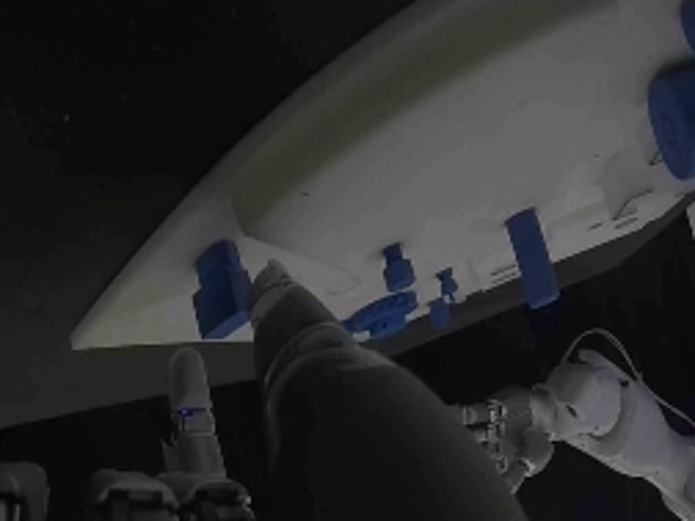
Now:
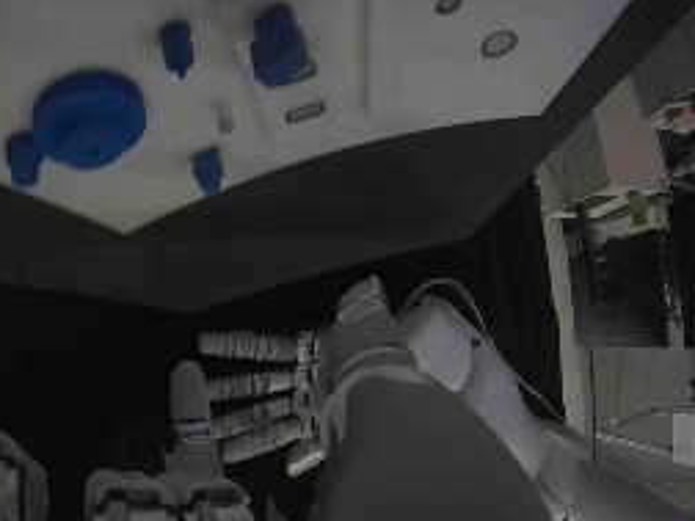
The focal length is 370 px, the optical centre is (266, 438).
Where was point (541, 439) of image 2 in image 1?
[686, 457]
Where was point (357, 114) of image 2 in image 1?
hidden
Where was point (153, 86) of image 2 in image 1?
[423, 287]
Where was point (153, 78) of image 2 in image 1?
[425, 285]
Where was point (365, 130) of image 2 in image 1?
hidden
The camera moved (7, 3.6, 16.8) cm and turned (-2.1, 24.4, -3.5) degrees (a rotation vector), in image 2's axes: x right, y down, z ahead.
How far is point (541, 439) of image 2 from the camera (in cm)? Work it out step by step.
In image 1: (686, 457)
Lens distortion: too large to triangulate
Estimated depth ≈ 44.9 cm
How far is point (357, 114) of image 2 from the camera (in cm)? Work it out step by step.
In image 1: hidden, so can't triangulate
Estimated depth ≈ 21.6 cm
